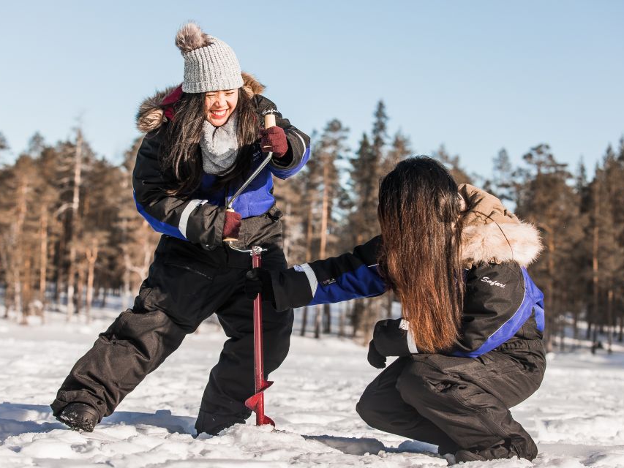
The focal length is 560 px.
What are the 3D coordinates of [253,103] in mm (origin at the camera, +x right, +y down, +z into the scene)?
(-356, -795, 3396)

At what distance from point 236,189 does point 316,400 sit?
9.50 ft

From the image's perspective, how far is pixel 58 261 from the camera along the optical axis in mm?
38444

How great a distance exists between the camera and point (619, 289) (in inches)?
1301

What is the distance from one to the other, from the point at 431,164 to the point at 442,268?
51 cm

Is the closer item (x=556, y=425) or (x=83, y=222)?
(x=556, y=425)

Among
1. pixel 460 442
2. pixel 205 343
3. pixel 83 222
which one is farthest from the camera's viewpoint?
pixel 83 222

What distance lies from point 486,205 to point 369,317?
23464mm

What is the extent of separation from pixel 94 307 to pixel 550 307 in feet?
94.2

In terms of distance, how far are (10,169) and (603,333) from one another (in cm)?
4399

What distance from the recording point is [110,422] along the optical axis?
11.4 ft

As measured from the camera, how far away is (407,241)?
2.66 m

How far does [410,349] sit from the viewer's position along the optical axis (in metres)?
2.68

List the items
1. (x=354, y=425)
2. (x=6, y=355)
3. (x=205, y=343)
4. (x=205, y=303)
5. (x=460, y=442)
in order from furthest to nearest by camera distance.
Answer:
(x=205, y=343) > (x=6, y=355) > (x=354, y=425) > (x=205, y=303) > (x=460, y=442)

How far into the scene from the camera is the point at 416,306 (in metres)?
2.61

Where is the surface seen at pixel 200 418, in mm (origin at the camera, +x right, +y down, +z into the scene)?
(-666, 1107, 3344)

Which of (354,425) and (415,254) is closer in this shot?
(415,254)

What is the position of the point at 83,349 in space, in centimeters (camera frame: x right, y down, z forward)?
(-493, 248, 1204)

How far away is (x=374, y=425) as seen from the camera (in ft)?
9.88

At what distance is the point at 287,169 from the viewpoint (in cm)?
311

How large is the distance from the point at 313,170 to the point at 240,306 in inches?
1010

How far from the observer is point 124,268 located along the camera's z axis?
3245 cm

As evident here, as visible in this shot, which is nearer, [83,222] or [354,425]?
[354,425]
